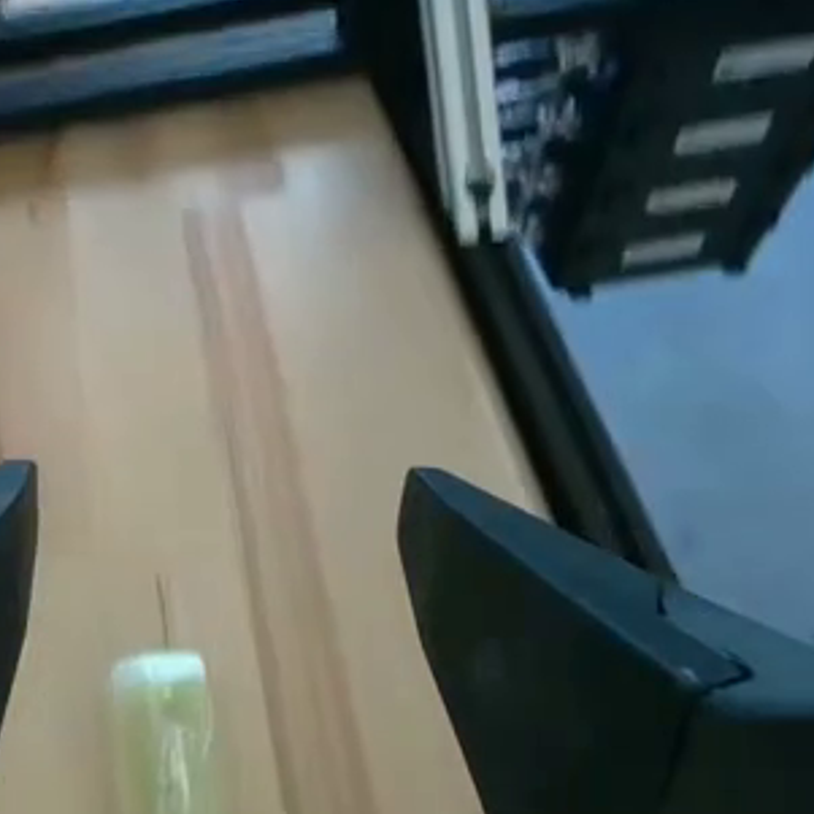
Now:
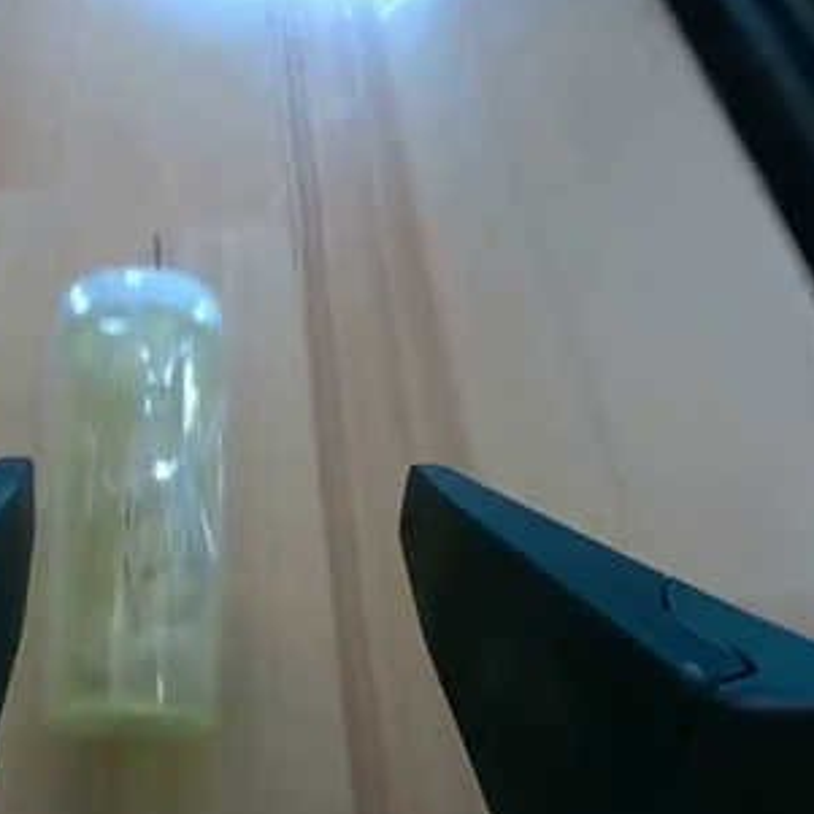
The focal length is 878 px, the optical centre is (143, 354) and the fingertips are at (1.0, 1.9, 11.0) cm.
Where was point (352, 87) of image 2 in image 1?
[269, 451]
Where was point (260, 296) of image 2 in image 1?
[224, 618]
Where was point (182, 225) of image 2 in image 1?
[172, 572]
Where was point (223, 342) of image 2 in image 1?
[207, 677]
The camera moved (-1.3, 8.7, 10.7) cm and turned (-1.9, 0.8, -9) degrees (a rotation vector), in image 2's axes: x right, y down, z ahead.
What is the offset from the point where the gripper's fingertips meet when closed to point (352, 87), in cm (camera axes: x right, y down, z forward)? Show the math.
Same point in image 1: (269, 451)
Lens distortion: small
Corrected for the turn = (269, 451) rotated by (1.9, -0.8, 9) degrees = (242, 439)
Disparity in y = 439 - 87 = 352 px
Pixels from centre = 439 - 354 = 85 px
Depth = (focal length * move down - pixels from centre * move ahead) / disparity = (878 * 8.7 - 85 * 10.7) / 352 = (7638.6 - 909.5) / 352 = 6729.1 / 352 = 19.1 cm
Right of the camera = (x - centre x) * depth / focal length = (352 - 143) * 19.1 / 878 = 4.5 cm
Down from the camera = (y - centre y) * depth / focal length = (87 - 354) * 19.1 / 878 = -5.8 cm
Offset = (right, down, depth) - fingertips = (4.5, -5.8, 19.1) - (1.0, 1.9, 11.0) = (3.5, -7.7, 8.1) cm
Between the fingers? no
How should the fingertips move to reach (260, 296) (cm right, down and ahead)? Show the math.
Same point in image 1: (224, 618)
Lens distortion: small
Corrected for the turn = (224, 618) rotated by (1.9, -0.8, 9) degrees = (171, 595)
Disparity in y = 595 - 296 = 299 px
Pixels from centre = 595 - 354 = 241 px
Depth = (focal length * move down - pixels from centre * move ahead) / disparity = (878 * 8.7 - 241 * 10.7) / 299 = (7638.6 - 2578.7) / 299 = 5059.9 / 299 = 16.9 cm
Right of the camera = (x - centre x) * depth / focal length = (260 - 143) * 16.9 / 878 = 2.3 cm
Down from the camera = (y - centre y) * depth / focal length = (296 - 354) * 16.9 / 878 = -1.1 cm
Offset = (right, down, depth) - fingertips = (2.3, -1.1, 16.9) - (1.0, 1.9, 11.0) = (1.3, -3.0, 5.9) cm
Between the fingers? no
